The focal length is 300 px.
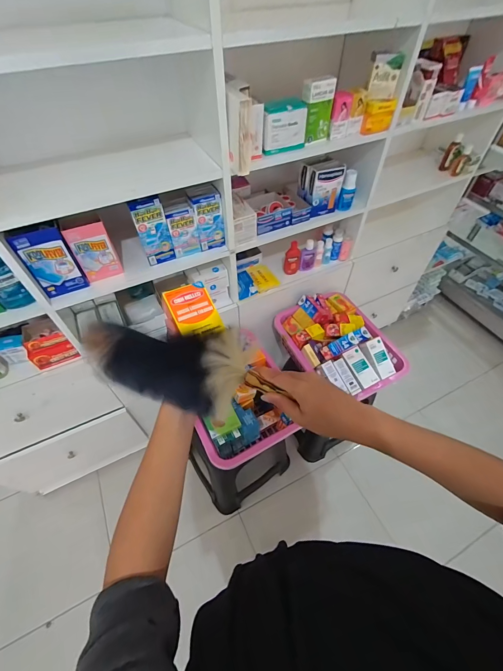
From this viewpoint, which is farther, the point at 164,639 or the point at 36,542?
the point at 36,542

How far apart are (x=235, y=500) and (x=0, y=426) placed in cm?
81.1

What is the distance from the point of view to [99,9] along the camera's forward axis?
2.107ft

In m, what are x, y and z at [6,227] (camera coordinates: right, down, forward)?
(-0.472, -0.209, 0.577)

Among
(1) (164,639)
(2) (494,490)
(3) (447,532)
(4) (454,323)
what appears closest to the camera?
(1) (164,639)

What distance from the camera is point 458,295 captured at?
1806 mm

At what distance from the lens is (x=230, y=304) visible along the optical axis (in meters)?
1.020

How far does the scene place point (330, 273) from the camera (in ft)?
3.796

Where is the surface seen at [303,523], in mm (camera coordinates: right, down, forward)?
(217, 779, 1243)

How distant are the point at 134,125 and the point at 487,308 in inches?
77.12

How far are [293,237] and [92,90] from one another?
2.273ft

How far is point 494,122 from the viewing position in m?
0.982

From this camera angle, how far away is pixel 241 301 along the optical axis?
1015 millimetres

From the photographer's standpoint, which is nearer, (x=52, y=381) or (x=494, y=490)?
(x=494, y=490)

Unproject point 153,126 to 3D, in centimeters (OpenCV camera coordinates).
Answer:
(-24.7, -52.3, 75.1)

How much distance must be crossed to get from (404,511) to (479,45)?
5.391 ft

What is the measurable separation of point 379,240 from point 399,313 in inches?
17.82

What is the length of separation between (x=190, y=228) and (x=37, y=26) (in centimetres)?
49.7

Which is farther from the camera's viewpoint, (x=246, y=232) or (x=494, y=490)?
(x=246, y=232)

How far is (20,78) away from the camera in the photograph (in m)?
0.620

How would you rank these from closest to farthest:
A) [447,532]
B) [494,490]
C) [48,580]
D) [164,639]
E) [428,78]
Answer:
[164,639] < [494,490] < [428,78] < [447,532] < [48,580]

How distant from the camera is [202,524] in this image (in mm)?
1199

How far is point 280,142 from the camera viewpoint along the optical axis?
70.9 centimetres
